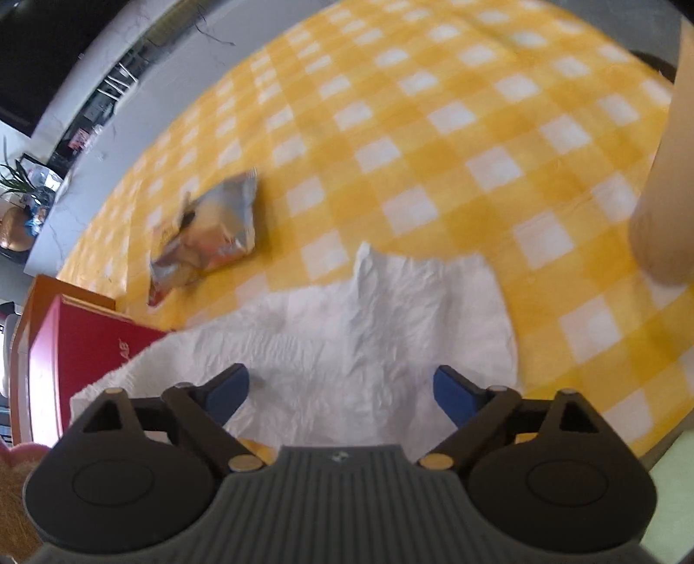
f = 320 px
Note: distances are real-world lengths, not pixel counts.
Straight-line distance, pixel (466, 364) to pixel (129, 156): 177.9 centimeters.
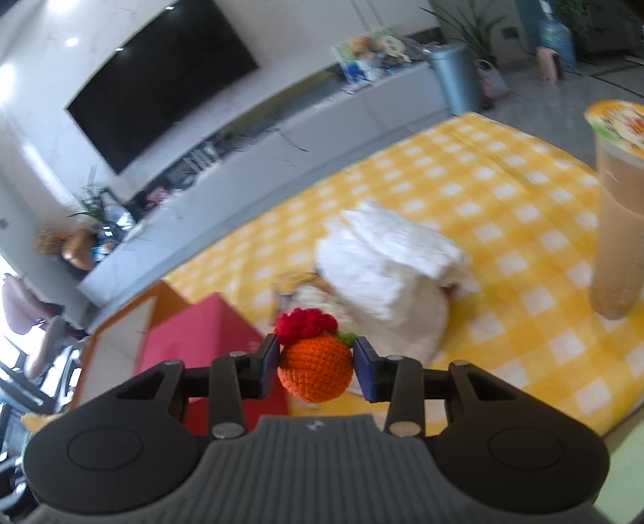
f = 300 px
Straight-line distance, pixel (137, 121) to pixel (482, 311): 185.4 centimeters.
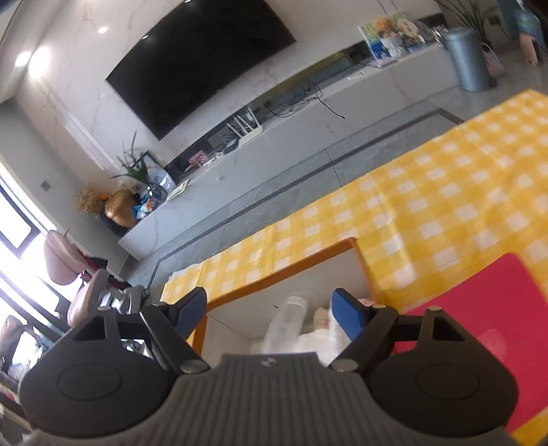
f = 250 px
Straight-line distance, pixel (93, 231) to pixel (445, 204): 248.8 centimeters.
